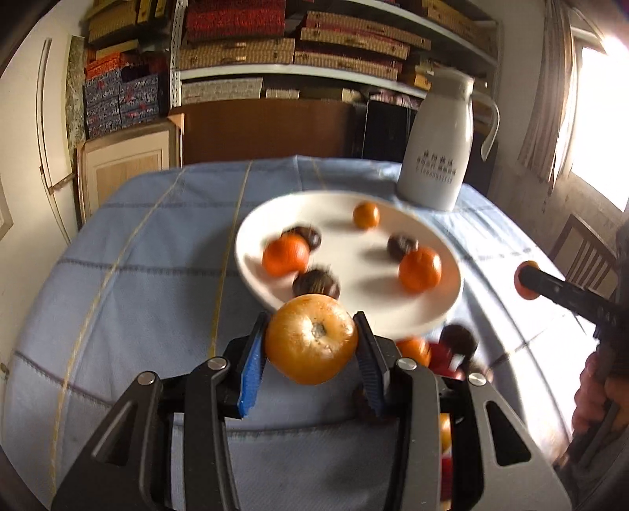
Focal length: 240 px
Tell me the distance from the camera to the persimmon seen at (309,338). (in millimeters)
98mm
Camera distance of the point at (283,142) in millimeters?
1050mm
Compute the depth of the point at (281,53) in camera coordinates. (in millimeters)
785mm
Estimate the distance from the camera to the point at (387,277). (in millimeters)
260mm
Where along the depth axis is the point at (338,436), counting from the camera in millimeters?
137mm
Need the closer of the point at (489,199) and the point at (306,210) to the camera.
the point at (306,210)
What's the as-the-crow-flies distance from the persimmon seen at (309,338) to the point at (281,53) in millimeters?
1183mm
